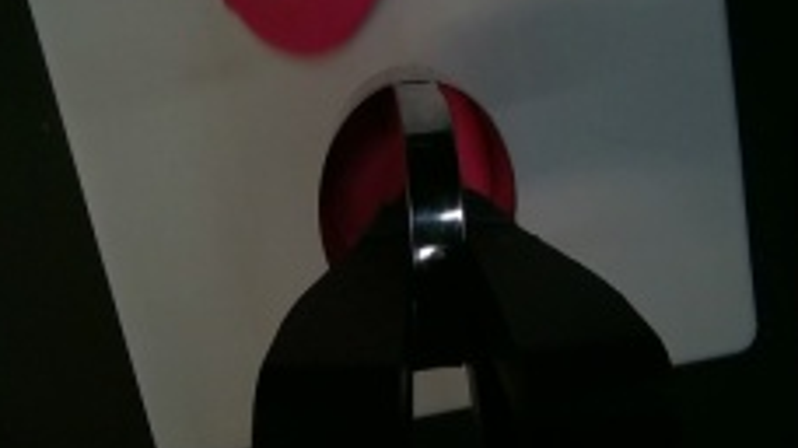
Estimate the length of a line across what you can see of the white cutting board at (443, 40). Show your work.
Actual size ≈ 27.1 cm
Opposite edges: (56, 83), (721, 11)
Apparent size = sqrt((721 - 56)^2 + (83 - 11)^2) = 669 px
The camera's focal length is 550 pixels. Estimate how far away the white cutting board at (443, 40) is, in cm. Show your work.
Distance from the camera = focal length * actual size / apparent size = 550 * 27.1 / 669 = 22.3 cm
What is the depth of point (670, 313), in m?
0.218
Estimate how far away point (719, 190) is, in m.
0.208
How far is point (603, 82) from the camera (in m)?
0.208
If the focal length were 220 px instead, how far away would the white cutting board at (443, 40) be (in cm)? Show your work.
Distance from the camera = focal length * actual size / apparent size = 220 * 27.1 / 669 = 8.9 cm
